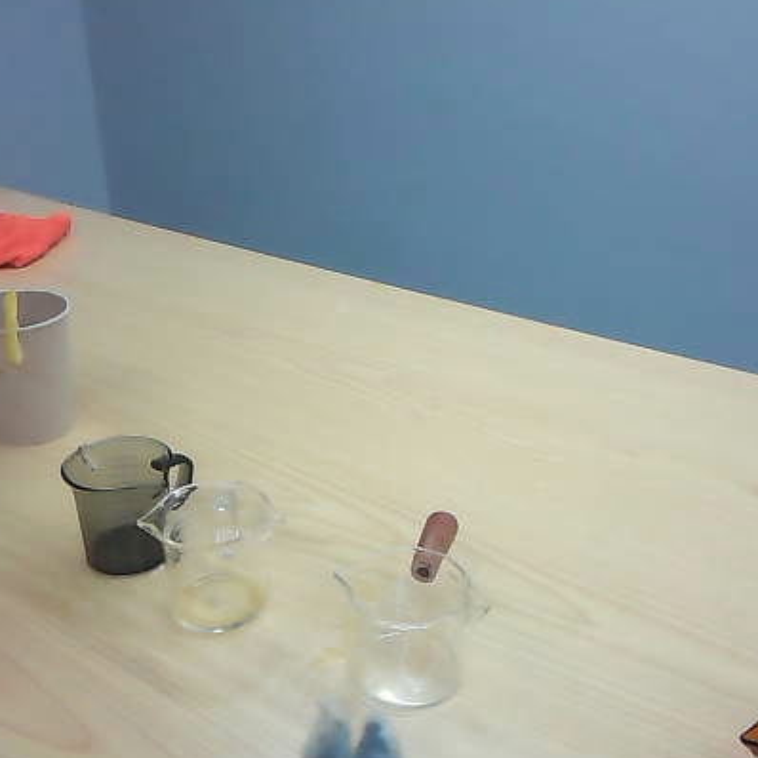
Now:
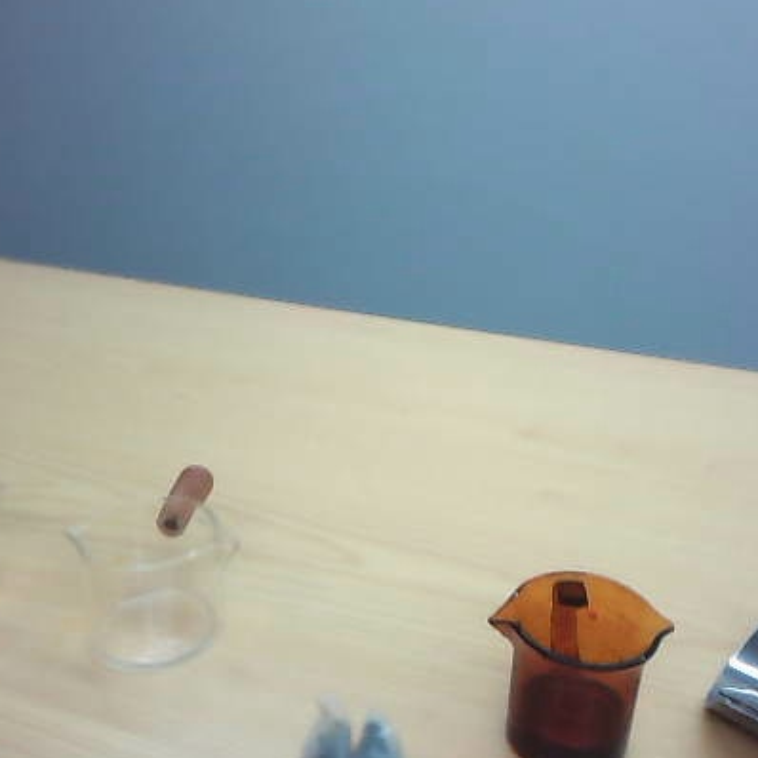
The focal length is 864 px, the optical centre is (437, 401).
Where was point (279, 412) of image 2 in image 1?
[507, 442]
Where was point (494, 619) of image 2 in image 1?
[745, 738]
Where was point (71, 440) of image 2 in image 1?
[322, 456]
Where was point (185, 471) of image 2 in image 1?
[433, 516]
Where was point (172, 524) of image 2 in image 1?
[424, 572]
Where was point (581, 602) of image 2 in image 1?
out of view
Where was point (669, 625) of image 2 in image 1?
out of view
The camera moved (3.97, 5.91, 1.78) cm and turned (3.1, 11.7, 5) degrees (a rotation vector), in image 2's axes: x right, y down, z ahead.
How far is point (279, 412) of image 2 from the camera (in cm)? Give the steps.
Same point in image 1: (507, 442)
Lens distortion: small
With the camera's turn undone = (507, 442) rotated by (-3.1, -11.7, -5) degrees = (335, 491)
Shift in y = 491 - 412 = 79 px
Pixels from centre = 491 - 401 = 90 px
Depth = (focal length * move down - pixels from centre * move ahead) / shift = (864 * 5.91 - 90 * 1.78) / 79 = (5106.24 - 160.2) / 79 = 4946.04 / 79 = 62.6 cm
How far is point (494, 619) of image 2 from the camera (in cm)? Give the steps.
Same point in image 1: (745, 738)
Lens distortion: small
With the camera's turn undone = (745, 738) rotated by (-3.1, -11.7, -5) degrees = (590, 754)
Shift in y = 754 - 619 = 135 px
Pixels from centre = 754 - 401 = 353 px
Depth = (focal length * move down - pixels from centre * move ahead) / shift = (864 * 5.91 - 353 * 1.78) / 135 = (5106.24 - 628.34) / 135 = 4477.9 / 135 = 33.2 cm
